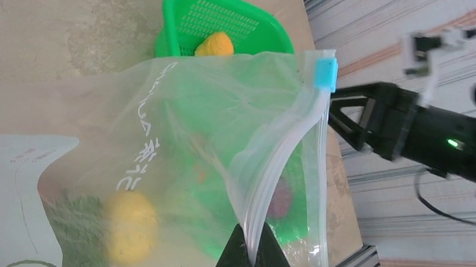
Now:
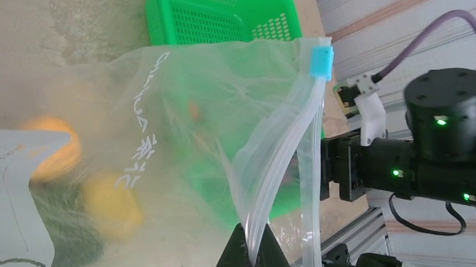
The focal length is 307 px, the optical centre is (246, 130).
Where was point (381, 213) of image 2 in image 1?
[375, 252]
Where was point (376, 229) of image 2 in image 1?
out of view
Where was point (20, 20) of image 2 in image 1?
[40, 54]
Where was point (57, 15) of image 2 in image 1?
[74, 50]
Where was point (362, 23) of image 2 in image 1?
[356, 66]
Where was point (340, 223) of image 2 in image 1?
[334, 260]
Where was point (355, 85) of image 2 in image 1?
moved
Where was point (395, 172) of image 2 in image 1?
moved
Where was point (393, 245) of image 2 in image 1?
out of view
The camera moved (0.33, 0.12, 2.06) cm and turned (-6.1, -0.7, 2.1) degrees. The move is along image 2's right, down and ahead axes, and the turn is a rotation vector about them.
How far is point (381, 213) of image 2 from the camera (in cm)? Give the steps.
Same point in image 1: (375, 252)
Lens distortion: small
Corrected for the turn = (375, 252) rotated by (6.1, 0.7, -2.1) degrees = (379, 211)
Disparity in x = 379 - 381 = -2 px, too small to triangulate
Estimated depth ≈ 79.5 cm
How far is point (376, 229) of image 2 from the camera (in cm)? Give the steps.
Same point in image 1: out of view, so can't triangulate
Estimated depth ≈ 76.2 cm
